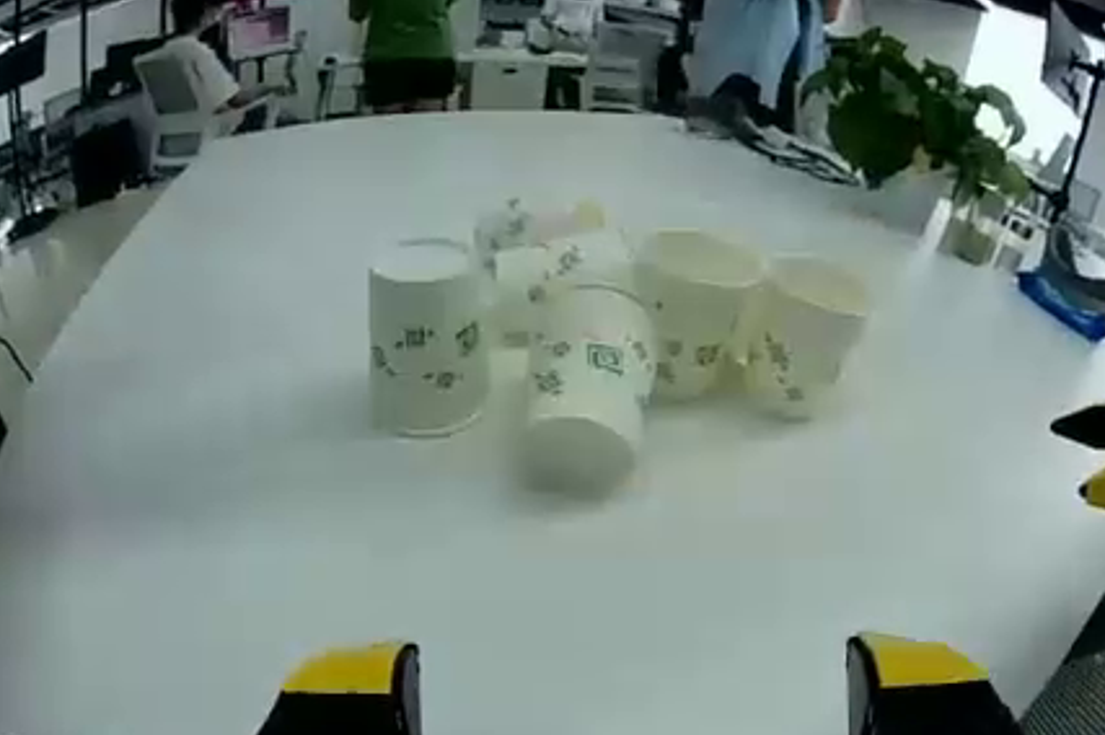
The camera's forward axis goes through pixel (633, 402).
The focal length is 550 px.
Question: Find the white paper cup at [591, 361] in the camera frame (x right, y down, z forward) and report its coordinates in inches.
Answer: (-0.7, -0.6, 9.6)

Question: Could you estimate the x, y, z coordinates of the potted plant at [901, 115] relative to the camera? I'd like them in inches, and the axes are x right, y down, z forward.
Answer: (15.4, -16.0, 25.5)

